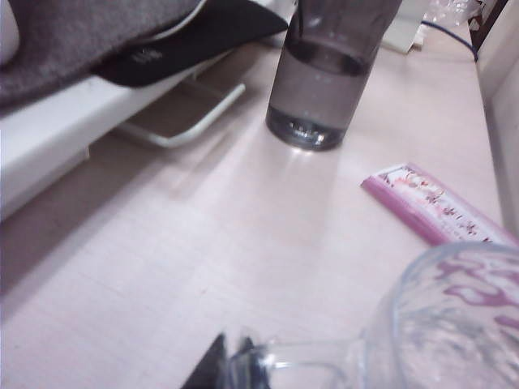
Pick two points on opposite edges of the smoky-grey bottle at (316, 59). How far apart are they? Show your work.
Physical size ≈ 6.8 cm
Edge pixels: (283, 45), (367, 81)
Apparent size = √((367 - 283)² + (81 - 45)²) = 91 px
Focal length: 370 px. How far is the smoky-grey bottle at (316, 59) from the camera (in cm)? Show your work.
Depth = focal length × physical size / apparent size = 370 × 6.8 / 91 = 27.6 cm
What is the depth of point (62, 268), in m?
0.182
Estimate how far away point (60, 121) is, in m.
0.172
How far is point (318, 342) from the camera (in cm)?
18.0
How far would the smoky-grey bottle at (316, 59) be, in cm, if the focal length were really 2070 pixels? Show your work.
Depth = focal length × physical size / apparent size = 2070 × 6.8 / 91 = 154.7 cm
